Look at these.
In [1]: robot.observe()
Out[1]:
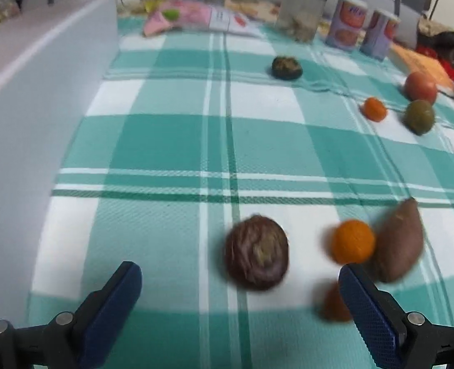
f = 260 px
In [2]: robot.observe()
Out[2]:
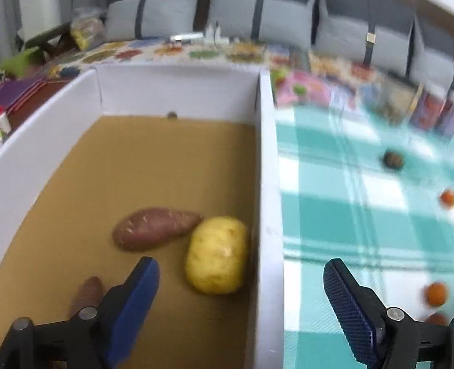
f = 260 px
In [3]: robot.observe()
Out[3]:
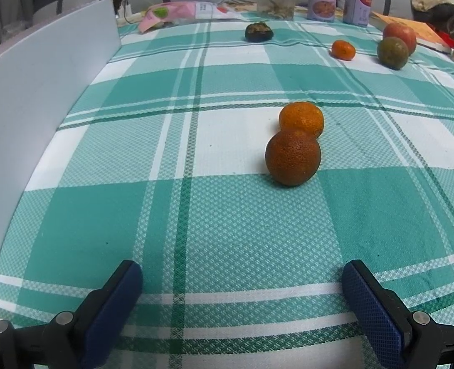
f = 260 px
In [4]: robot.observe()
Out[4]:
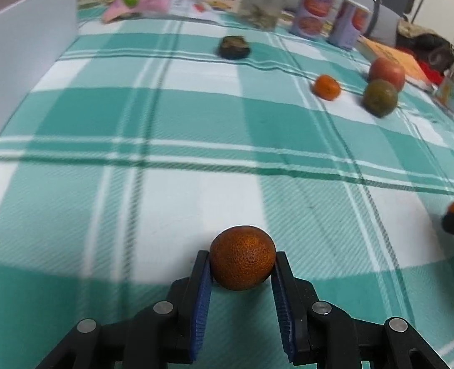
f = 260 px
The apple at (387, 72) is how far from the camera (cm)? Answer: 32.8 cm
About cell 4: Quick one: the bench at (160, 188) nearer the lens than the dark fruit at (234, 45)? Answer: Yes
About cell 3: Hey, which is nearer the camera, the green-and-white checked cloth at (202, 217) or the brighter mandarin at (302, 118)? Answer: The green-and-white checked cloth
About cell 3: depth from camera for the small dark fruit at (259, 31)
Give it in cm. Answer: 32.2 cm
